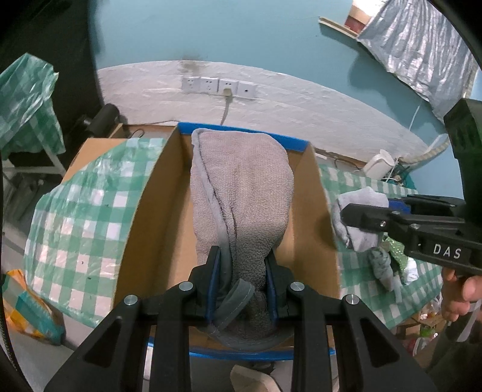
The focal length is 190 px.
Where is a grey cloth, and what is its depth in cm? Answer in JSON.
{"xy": [241, 175], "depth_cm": 14.2}
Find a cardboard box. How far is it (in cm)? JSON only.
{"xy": [159, 253], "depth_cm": 25.8}
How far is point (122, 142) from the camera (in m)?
0.352
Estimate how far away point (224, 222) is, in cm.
11.6
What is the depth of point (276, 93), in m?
0.724
